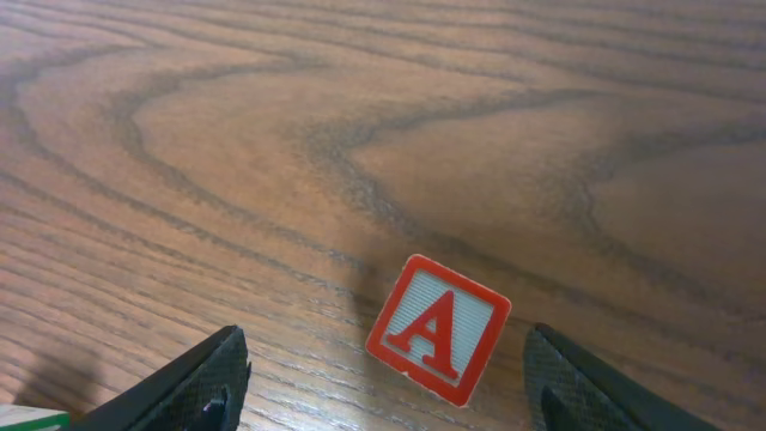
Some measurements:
**How far from the camera would you say the red-lettered block at <439, 323> is?
[a] 6.5 centimeters [b] 9.7 centimeters [c] 14.3 centimeters [d] 4.4 centimeters**
b

**Determine the physical width of the red-lettered block at <439, 323>.
[a] 2.8 centimeters [b] 1.4 centimeters**
a

